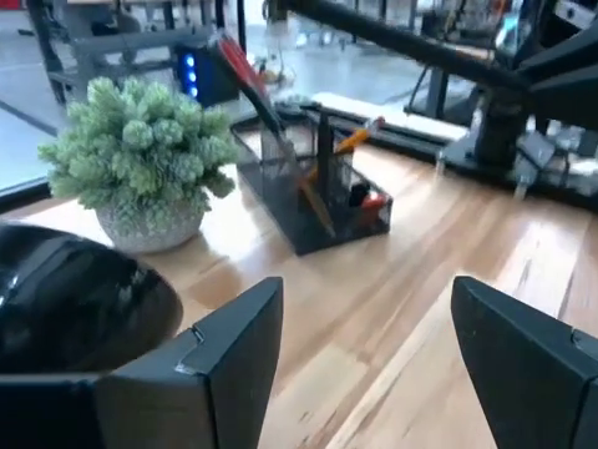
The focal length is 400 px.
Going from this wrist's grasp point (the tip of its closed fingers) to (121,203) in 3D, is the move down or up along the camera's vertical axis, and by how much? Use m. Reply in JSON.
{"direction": "up", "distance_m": 0.036}

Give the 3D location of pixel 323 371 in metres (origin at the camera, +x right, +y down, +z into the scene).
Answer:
(0.017, 0.099, 0.271)

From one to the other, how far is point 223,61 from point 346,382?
25.9 centimetres

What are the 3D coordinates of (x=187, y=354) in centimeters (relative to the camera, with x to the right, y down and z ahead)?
(-1.7, 2.1, 6.5)

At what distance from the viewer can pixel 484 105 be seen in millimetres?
484

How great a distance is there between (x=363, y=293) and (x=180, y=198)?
168 mm

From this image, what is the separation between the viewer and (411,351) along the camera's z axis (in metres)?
0.284

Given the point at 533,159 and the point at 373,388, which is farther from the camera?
the point at 533,159

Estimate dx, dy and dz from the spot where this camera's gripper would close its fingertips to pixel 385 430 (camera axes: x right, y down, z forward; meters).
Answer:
(0.031, 0.103, 0.127)

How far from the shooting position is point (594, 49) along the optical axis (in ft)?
0.458

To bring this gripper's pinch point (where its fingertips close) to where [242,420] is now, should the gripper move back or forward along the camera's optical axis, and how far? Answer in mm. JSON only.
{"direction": "back", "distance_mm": 34}

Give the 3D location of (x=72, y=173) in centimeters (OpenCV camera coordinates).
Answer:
(-16.2, -3.6, 30.7)

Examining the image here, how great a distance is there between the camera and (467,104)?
5.976ft

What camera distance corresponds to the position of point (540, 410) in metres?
0.064

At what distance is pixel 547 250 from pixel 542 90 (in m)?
0.323

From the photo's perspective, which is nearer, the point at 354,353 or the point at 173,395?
the point at 173,395

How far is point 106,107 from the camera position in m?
0.325

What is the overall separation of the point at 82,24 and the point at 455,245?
3608 millimetres

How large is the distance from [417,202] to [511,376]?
41.1 cm

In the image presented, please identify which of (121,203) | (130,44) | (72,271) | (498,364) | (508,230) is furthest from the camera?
(130,44)

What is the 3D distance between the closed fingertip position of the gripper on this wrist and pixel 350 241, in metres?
0.293

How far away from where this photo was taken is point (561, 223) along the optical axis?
0.427m

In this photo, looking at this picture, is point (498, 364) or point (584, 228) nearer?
point (498, 364)

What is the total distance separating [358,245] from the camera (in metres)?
0.397

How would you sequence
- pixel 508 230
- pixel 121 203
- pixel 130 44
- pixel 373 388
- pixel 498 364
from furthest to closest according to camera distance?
pixel 130 44, pixel 508 230, pixel 121 203, pixel 373 388, pixel 498 364

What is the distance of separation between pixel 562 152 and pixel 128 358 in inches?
21.38

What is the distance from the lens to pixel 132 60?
3.709 metres
